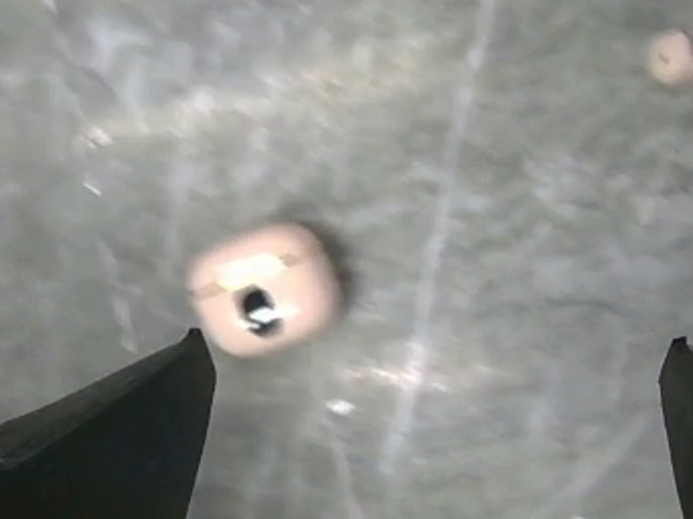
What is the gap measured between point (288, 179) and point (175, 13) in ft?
0.248

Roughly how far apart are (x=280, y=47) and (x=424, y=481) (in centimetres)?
17.7

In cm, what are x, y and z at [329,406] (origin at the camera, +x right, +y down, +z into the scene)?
(-0.6, 5.9, 32.3)

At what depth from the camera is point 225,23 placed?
1.009 ft

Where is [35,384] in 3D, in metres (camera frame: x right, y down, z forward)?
(-0.131, 0.053, 0.360)

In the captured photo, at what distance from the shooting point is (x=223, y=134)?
1.035 feet

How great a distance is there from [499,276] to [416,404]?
6.1 cm

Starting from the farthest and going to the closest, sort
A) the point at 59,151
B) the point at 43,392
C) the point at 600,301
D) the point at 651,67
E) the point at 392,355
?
the point at 43,392, the point at 59,151, the point at 392,355, the point at 600,301, the point at 651,67

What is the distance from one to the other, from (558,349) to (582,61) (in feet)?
0.345

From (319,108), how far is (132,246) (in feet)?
0.316

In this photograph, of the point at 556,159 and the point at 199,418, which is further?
the point at 556,159

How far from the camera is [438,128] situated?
29.1cm

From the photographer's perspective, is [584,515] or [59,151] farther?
[59,151]

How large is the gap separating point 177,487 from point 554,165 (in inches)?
7.46

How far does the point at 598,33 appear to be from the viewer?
10.57 inches

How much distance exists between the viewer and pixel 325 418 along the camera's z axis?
324mm

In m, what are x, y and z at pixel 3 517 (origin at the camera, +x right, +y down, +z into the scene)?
(-0.036, 0.027, 0.090)

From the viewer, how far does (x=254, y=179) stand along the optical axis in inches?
12.41

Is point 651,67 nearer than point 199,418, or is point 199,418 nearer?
point 199,418

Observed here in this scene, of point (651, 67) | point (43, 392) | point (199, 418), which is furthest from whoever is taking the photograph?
point (43, 392)

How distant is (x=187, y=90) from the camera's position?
0.317m

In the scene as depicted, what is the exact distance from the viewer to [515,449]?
0.303 meters

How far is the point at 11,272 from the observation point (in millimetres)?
354
